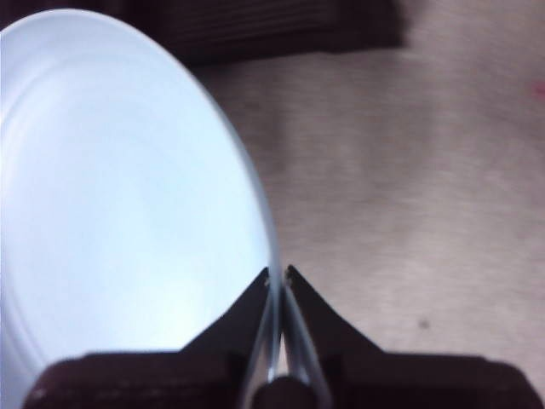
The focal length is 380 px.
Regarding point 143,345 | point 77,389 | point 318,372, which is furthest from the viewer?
point 143,345

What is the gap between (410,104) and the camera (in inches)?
8.58

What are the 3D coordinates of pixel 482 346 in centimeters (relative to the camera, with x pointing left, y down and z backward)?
(-11.0, 7.8, -20.9)

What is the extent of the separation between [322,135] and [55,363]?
7.70 inches

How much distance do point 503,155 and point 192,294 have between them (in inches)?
6.72

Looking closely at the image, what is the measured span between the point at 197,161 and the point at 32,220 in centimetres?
10.8

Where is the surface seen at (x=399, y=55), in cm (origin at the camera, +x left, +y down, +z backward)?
(-6.8, -8.4, -21.9)

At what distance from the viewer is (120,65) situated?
0.165m

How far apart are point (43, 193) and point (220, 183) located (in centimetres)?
10.5

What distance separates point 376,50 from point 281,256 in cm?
13.9

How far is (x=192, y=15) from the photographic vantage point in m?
0.267

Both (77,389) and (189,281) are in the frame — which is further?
(189,281)

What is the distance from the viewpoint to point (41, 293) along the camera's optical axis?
205mm

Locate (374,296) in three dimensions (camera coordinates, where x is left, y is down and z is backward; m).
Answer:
(-0.057, 0.056, -0.232)

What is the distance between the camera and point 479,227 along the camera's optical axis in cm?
20.7

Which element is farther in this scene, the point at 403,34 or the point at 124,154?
the point at 403,34

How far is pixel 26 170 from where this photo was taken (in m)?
0.198

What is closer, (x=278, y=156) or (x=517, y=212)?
(x=517, y=212)

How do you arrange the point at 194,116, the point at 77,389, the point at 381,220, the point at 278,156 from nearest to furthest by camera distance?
the point at 77,389 → the point at 194,116 → the point at 381,220 → the point at 278,156

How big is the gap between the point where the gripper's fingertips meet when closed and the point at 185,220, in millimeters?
53

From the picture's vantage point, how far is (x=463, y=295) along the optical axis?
212 mm

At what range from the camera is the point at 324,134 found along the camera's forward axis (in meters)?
0.239

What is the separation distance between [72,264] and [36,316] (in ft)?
0.139

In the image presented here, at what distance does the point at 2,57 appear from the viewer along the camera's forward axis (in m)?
0.176

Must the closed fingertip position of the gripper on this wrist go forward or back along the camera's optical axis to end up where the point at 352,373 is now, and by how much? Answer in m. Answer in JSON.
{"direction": "back", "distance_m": 0.079}

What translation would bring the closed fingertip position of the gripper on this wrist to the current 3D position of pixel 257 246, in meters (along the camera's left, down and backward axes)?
(0.008, -0.009, -0.014)

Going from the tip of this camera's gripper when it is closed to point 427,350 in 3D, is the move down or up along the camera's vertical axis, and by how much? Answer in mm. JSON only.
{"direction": "down", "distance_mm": 58}
